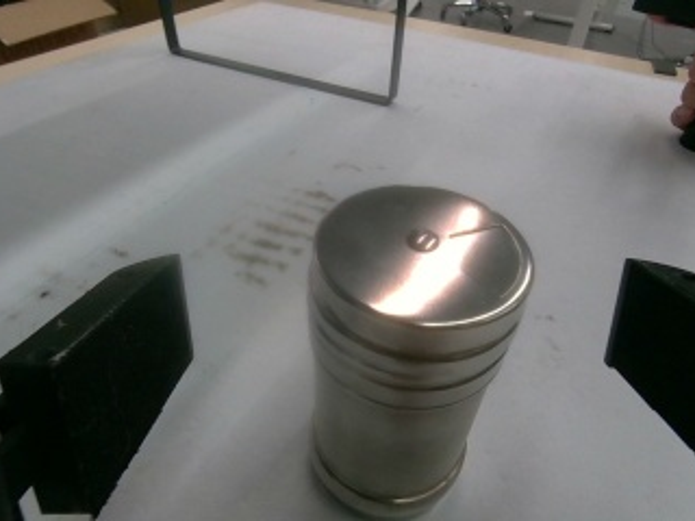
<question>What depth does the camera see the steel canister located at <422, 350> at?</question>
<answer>About 7.5 centimetres.</answer>
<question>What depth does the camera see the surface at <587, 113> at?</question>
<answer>About 33.0 centimetres.</answer>
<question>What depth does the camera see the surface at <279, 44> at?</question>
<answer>About 41.5 centimetres.</answer>
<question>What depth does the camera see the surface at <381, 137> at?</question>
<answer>About 28.8 centimetres.</answer>
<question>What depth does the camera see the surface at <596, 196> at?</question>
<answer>About 24.9 centimetres.</answer>
